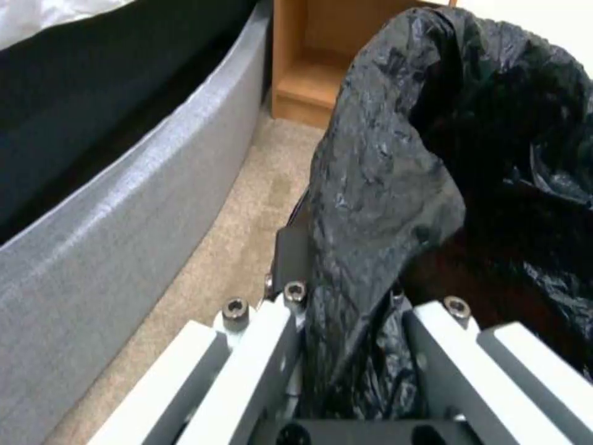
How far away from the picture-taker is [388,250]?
99 mm

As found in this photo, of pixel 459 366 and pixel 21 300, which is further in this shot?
pixel 21 300

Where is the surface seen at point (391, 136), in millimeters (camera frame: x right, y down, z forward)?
(38, -25, 119)

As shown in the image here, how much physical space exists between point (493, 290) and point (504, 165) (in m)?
0.070

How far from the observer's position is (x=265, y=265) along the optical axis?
55.3 cm

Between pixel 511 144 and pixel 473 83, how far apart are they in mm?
45

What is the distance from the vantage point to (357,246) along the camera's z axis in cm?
10.2

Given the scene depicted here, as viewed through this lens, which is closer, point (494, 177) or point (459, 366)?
point (459, 366)

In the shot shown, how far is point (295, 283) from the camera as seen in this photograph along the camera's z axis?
111 millimetres

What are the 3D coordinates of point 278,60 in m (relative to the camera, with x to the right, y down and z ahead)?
(-0.049, -0.313, 0.780)

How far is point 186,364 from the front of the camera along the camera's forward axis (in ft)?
0.261

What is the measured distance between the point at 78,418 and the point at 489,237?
0.484 metres

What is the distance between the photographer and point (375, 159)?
0.115m

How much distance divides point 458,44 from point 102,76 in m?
0.387

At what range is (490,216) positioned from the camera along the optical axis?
7.95 inches

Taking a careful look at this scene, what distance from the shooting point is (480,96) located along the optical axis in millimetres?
163

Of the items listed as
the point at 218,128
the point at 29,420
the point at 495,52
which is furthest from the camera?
the point at 218,128
